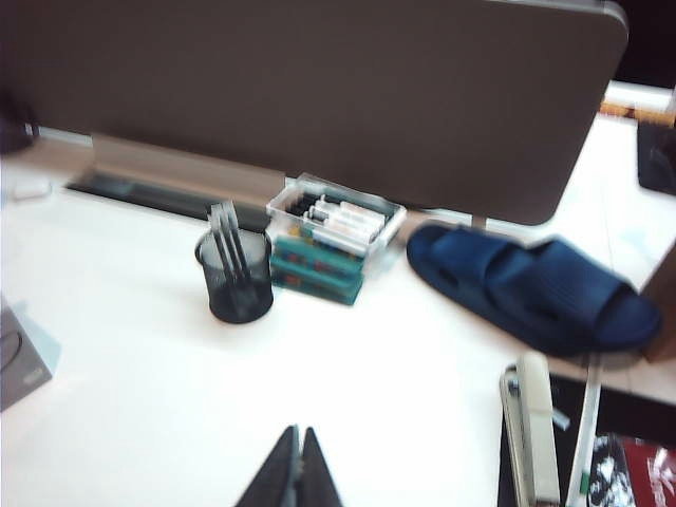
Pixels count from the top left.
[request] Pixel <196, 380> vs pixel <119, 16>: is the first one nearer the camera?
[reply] yes
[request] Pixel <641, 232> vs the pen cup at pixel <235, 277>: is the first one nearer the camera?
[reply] no
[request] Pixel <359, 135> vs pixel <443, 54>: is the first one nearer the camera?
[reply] no
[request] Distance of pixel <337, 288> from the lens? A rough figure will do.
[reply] Roughly 647mm.
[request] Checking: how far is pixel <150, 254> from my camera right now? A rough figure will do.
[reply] Its depth is about 710mm.
